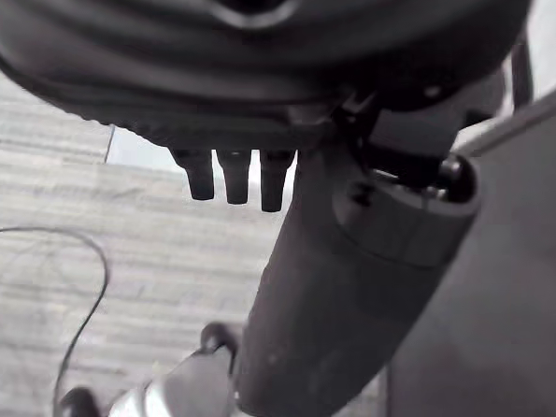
What's the length of the vector from the spot at (x=484, y=362) to the spot at (x=461, y=33)?
Options: 24.7 centimetres | 47.2 centimetres | 90.5 centimetres | 12.9 centimetres
24.7 centimetres
What's the length of the vector from the spot at (x=112, y=295) to the spot at (x=363, y=294)?
Options: 68.2 centimetres | 95.9 centimetres | 189.8 centimetres | 134.9 centimetres
68.2 centimetres
What's the length of the vector from the spot at (x=347, y=248) to the spot at (x=130, y=407)?
Options: 17.8 centimetres | 29.6 centimetres
29.6 centimetres
